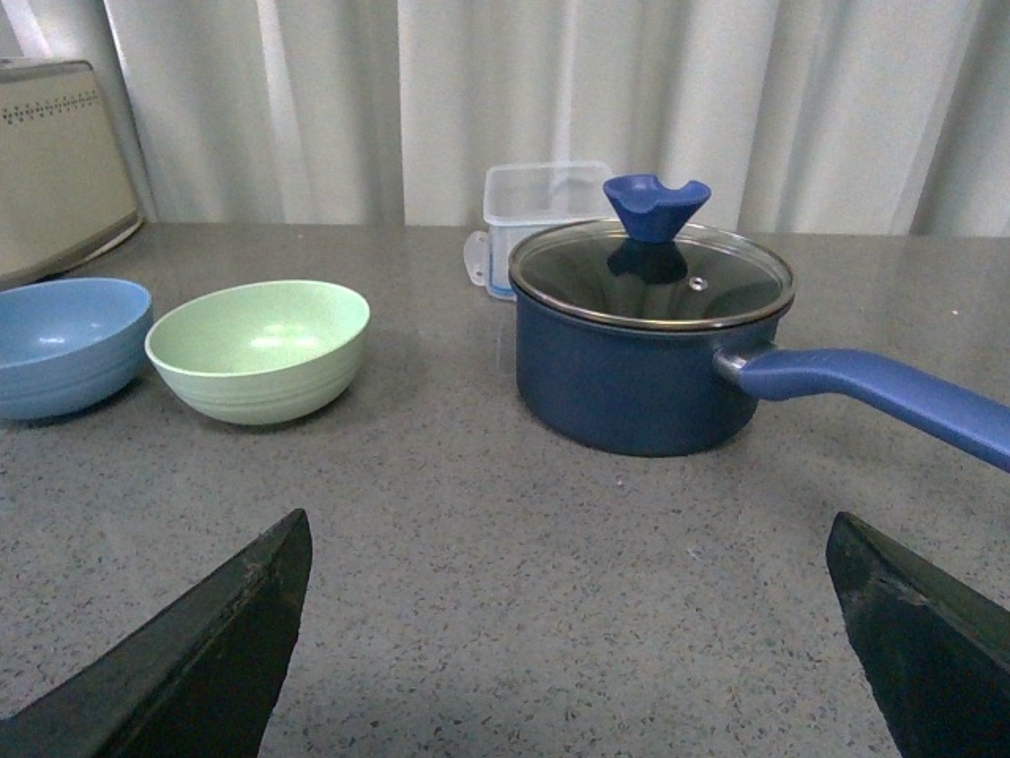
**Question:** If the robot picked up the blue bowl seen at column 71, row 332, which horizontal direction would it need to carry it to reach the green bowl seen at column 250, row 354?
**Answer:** right

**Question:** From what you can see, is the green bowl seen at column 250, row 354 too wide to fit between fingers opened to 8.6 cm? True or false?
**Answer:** True

